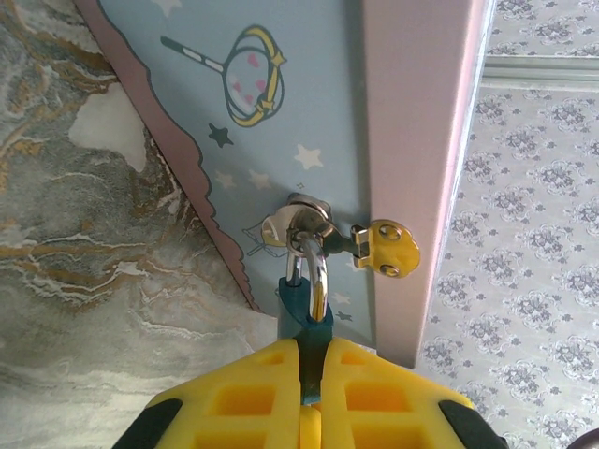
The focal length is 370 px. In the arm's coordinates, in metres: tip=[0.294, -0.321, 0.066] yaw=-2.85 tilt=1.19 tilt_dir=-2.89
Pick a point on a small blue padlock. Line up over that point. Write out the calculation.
Small blue padlock: pixel (304, 311)
Where the gripper would land: (153, 313)
Gap right in the image ≈ 0.008 m
Gap up in the image ≈ 0.009 m
Image right, in the arm's axes = (cos(yaw), sin(yaw)) = (cos(-2.85), sin(-2.85)) = (-0.958, -0.287)
Image up, in the arm's axes = (-sin(yaw), cos(yaw)) = (0.287, -0.958)
Move = gap right × image right + gap up × image up = 0.008 × (-0.958, -0.287) + 0.009 × (0.287, -0.958) = (-0.005, -0.011) m
Target = tip + move = (0.294, -0.321) + (-0.005, -0.011) = (0.289, -0.332) m
Distance to move = √((-0.005)² + (-0.011)²) = 0.012 m
Already lined up (within 0.02 m)? 0.012 < 0.02, so yes
